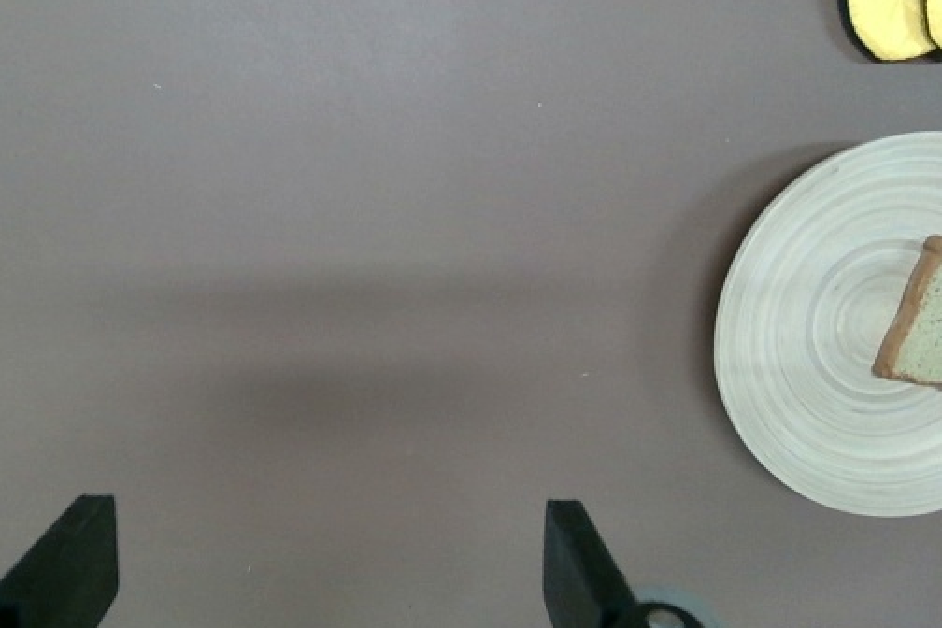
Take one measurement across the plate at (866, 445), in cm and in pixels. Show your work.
True span ≈ 27.6 cm
Edge pixels: (842, 152), (842, 509)
Apparent span = 509 - 152 = 357 px
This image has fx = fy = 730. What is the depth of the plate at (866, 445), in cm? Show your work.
Distance = focal length × true span / apparent span = 730 × 27.6 / 357 = 56.4 cm
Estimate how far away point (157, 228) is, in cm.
54.0
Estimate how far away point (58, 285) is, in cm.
54.5
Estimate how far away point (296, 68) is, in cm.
52.7
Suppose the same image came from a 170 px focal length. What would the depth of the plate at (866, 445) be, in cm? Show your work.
Distance = focal length × true span / apparent span = 170 × 27.6 / 357 = 13.1 cm
